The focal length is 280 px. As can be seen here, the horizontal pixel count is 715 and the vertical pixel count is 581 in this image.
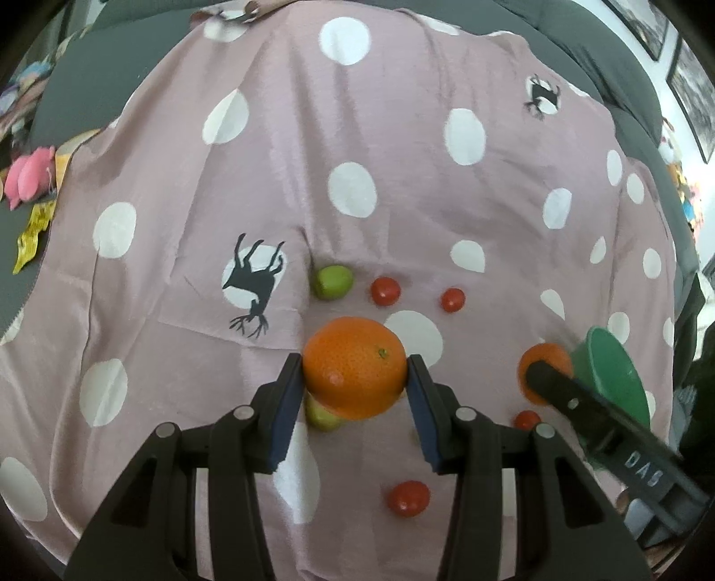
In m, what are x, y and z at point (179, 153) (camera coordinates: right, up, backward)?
(-0.200, 0.157, -0.230)

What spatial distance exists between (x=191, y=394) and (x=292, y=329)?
0.325 feet

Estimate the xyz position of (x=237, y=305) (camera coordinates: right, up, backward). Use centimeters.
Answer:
(-11.2, -1.2, -23.7)

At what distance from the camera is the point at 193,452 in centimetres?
6.0

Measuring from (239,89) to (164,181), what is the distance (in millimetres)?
133

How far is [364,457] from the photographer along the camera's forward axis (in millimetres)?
182

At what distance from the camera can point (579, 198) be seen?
0.319m

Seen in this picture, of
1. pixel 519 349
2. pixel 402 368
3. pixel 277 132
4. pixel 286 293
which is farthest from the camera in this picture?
pixel 519 349

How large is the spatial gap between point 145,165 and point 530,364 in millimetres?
411

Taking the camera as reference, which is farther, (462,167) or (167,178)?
(462,167)

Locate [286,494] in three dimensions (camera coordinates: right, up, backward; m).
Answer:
(-0.049, -0.138, -0.144)

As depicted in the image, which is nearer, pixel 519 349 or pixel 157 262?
pixel 157 262

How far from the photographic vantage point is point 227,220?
0.256m

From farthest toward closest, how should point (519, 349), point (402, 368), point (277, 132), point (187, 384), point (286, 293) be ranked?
point (519, 349) > point (277, 132) > point (286, 293) > point (187, 384) > point (402, 368)

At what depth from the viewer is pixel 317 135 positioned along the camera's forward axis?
269 mm

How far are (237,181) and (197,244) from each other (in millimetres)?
78

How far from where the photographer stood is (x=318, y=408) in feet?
0.575

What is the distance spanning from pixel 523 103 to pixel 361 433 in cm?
43.4

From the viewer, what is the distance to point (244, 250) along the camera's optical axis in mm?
262

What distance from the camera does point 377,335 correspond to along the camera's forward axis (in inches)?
4.23

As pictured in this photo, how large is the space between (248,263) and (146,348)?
133 millimetres

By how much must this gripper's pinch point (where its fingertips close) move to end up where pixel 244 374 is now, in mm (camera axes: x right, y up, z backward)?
(-91, -31, -69)

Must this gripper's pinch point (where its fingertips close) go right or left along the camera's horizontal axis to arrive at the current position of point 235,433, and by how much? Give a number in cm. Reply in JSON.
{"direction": "left", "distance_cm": 3.5}

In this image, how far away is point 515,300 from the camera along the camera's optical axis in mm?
323

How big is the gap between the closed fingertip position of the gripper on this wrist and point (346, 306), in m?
0.150

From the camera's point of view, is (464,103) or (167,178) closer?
(167,178)

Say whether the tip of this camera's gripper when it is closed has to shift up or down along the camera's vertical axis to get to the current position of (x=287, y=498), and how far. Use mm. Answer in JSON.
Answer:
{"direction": "down", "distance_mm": 106}
